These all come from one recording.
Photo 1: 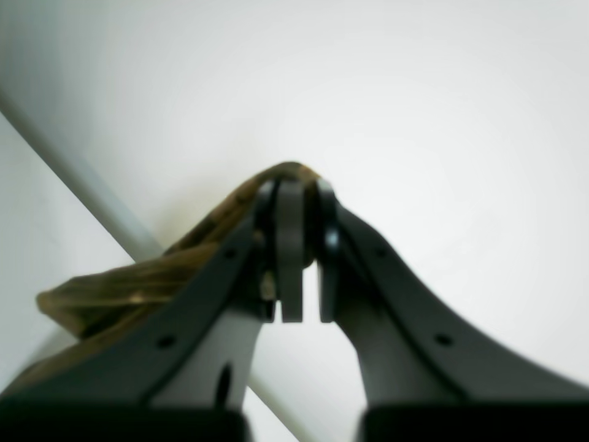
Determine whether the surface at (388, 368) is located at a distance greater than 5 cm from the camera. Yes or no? Yes
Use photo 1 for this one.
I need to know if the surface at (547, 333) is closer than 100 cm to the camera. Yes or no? Yes
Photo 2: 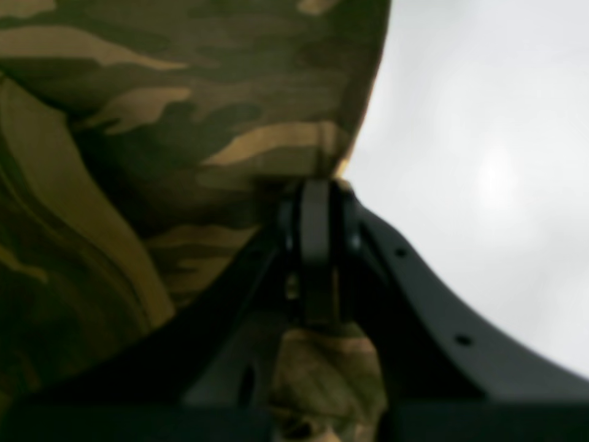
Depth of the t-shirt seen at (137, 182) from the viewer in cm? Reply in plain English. Roughly 11.9 cm.
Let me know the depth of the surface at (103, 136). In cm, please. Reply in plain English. The depth is 11.7 cm.
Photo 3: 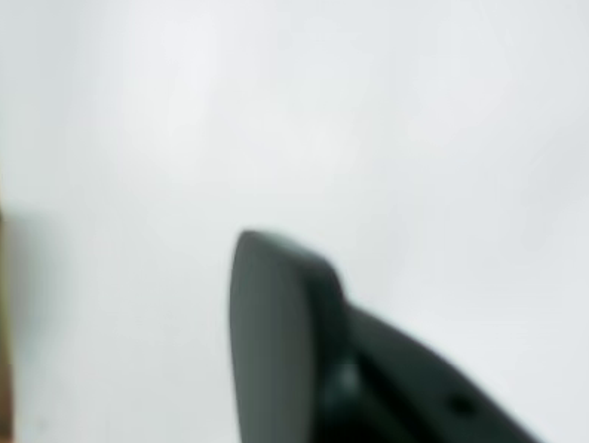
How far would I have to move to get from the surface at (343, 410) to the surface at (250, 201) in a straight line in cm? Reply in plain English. Roughly 8.4 cm in a straight line.
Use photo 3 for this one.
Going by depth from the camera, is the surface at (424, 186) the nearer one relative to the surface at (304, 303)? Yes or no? No
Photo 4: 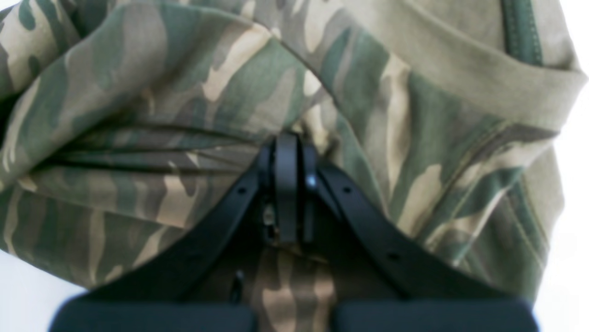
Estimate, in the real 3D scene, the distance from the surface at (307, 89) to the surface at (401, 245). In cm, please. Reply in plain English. The distance is about 7.3 cm.
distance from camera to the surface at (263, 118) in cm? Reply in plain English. It's 11.0 cm away.
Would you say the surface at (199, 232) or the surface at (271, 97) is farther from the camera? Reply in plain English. That's the surface at (271, 97).
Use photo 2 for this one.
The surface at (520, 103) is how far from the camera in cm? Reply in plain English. The camera is 10.2 cm from the surface at (520, 103).
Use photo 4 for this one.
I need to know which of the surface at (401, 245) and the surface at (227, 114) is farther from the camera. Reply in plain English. The surface at (227, 114) is further away.
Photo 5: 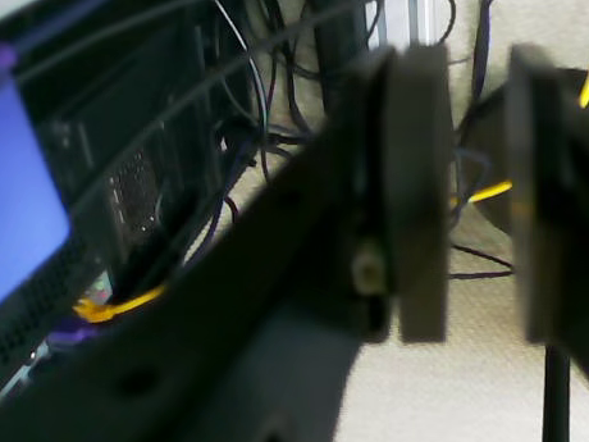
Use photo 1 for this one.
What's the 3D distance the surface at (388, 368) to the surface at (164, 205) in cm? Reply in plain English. I'd say 61.5 cm.
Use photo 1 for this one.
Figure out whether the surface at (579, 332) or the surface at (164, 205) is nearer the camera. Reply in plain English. Should be the surface at (579, 332).
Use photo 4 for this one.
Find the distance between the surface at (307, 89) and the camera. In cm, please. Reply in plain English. I'd estimate 10.7 cm.
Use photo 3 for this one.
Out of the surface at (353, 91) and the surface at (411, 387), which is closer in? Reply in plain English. The surface at (411, 387) is closer.
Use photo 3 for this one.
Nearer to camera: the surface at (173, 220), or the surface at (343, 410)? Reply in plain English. Going with the surface at (343, 410).
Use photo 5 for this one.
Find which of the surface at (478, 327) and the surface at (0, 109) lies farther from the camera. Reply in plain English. The surface at (478, 327), I'd say.
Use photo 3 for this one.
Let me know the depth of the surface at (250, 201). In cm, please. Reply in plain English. 16.4 cm or so.
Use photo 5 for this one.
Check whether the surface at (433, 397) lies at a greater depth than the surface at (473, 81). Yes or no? Yes
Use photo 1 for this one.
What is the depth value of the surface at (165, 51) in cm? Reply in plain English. Roughly 54.3 cm.
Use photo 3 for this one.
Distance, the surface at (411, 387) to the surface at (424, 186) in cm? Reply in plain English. Straight line: 10.0 cm.
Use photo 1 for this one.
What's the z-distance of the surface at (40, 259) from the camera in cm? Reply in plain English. It's roughly 49.6 cm from the lens.
